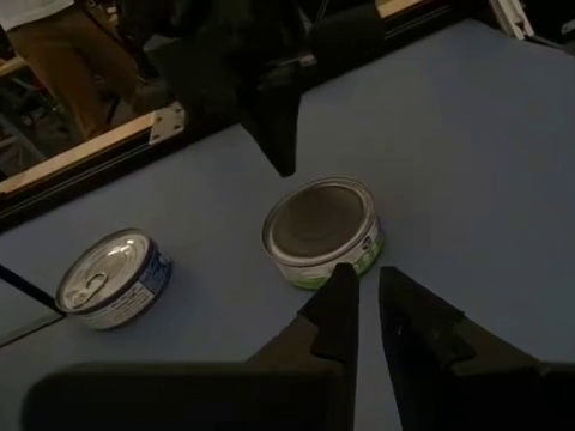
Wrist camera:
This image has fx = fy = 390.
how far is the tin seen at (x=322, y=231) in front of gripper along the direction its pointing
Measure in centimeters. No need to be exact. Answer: The remaining forward travel before the fingers are even with the tin seen at (x=322, y=231) is 14 centimeters.
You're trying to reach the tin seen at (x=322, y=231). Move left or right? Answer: To reach the tin seen at (x=322, y=231), the hand has to go left.
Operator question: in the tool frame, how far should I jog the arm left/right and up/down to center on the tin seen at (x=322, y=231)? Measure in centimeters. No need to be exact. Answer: In the gripper frame, pointing the fingers straight at the tin seen at (x=322, y=231) calls for a shift of 2 centimeters left and 4 centimeters down.
